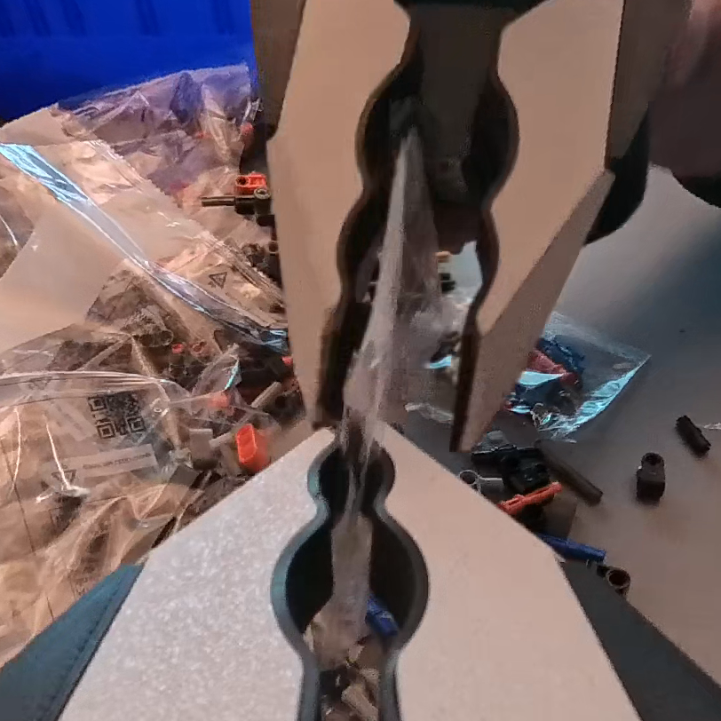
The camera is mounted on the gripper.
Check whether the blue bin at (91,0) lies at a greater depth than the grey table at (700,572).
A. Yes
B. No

A

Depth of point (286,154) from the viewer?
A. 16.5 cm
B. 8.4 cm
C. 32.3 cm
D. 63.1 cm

A

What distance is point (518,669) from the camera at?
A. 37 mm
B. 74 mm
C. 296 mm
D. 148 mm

B

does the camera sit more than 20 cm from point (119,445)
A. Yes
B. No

A

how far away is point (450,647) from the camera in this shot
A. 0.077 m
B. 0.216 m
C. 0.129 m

A

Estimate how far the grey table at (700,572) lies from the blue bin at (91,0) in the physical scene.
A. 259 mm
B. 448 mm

B

